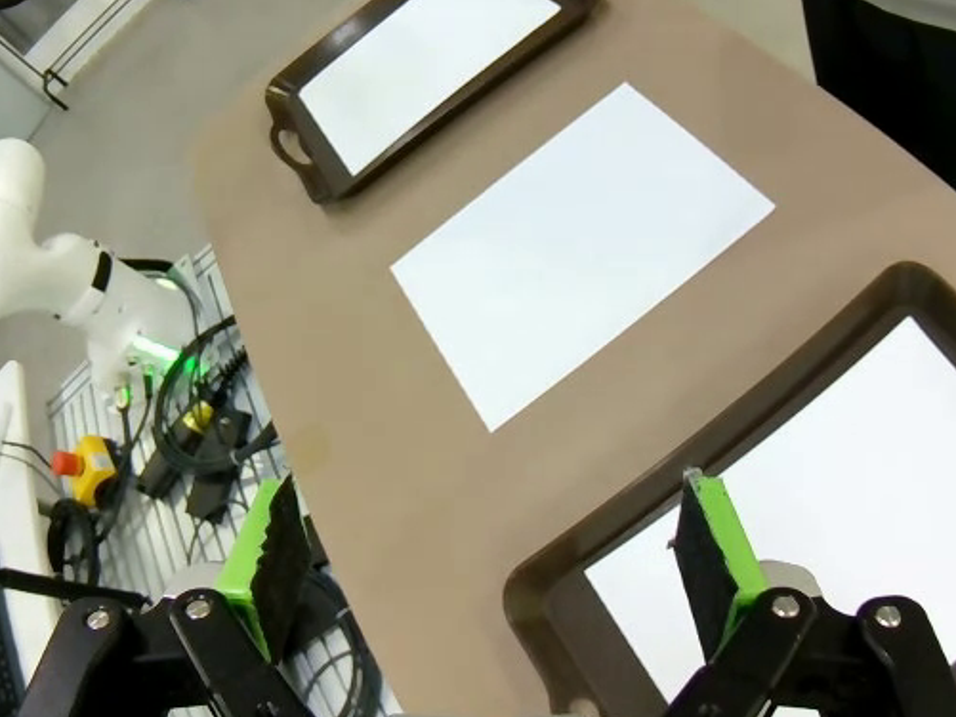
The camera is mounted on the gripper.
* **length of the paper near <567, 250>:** 0.294 m
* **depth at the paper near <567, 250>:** 0.590 m
